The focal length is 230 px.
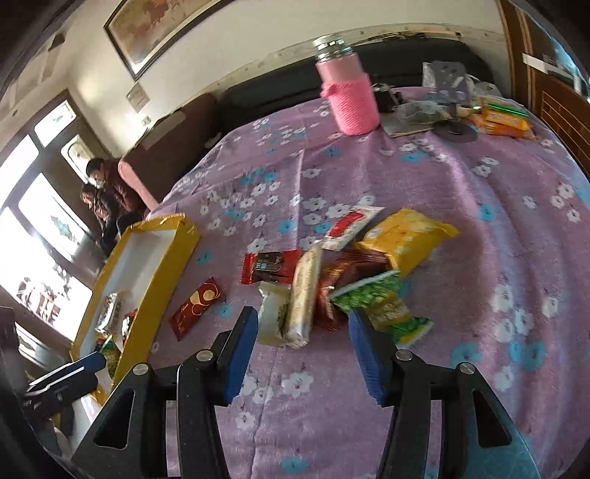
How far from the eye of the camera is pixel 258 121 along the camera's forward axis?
602mm

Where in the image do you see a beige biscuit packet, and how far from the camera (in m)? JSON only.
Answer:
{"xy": [304, 295], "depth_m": 0.172}

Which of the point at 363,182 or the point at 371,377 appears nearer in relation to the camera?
the point at 371,377

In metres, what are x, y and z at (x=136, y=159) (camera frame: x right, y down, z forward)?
(-0.982, -0.562, 1.006)

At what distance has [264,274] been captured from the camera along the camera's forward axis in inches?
8.77

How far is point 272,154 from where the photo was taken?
42.0 cm

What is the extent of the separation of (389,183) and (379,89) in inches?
9.86

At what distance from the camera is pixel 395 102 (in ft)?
1.111

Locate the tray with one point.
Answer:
[148,276]

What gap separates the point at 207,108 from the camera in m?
1.410

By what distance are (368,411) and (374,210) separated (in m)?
0.185

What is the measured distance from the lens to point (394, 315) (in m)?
0.139

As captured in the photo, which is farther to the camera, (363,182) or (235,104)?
(235,104)

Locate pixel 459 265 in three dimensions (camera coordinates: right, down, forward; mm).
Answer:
(138, 10, 163)

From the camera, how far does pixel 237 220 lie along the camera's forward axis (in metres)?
0.319

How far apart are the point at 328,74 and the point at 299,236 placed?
0.879 ft

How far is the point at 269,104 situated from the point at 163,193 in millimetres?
916

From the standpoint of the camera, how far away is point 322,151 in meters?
0.335
